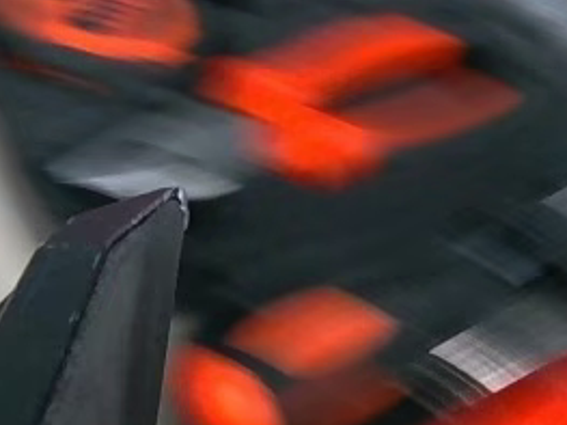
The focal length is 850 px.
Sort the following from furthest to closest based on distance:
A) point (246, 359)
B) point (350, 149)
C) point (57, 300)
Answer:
point (350, 149) → point (246, 359) → point (57, 300)

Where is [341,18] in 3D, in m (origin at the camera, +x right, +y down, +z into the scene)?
(0.018, -0.061, 0.264)

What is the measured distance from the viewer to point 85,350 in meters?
0.071

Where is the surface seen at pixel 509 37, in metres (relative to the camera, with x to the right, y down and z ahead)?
(0.077, -0.060, 0.284)

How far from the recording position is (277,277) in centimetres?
19.1

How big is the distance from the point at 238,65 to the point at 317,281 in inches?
2.99

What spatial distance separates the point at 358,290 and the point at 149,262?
108 millimetres

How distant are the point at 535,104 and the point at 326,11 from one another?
0.071m

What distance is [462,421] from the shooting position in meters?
0.182

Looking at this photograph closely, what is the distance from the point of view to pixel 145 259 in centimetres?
9.0

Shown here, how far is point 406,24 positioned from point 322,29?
0.029 metres

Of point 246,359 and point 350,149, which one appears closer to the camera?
point 246,359

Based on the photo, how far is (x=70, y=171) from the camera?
0.197 metres

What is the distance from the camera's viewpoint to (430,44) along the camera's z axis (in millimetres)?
262

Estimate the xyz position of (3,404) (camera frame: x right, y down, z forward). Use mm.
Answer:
(-20, 14, 65)

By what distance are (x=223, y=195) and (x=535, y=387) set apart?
3.38 inches

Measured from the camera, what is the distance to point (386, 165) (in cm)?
22.3

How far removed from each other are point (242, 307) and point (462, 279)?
0.186 feet

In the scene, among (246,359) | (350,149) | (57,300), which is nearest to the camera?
(57,300)

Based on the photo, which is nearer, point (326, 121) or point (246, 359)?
point (246, 359)

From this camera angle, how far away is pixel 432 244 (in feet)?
0.685

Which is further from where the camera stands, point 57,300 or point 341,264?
point 341,264

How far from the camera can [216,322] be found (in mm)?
180
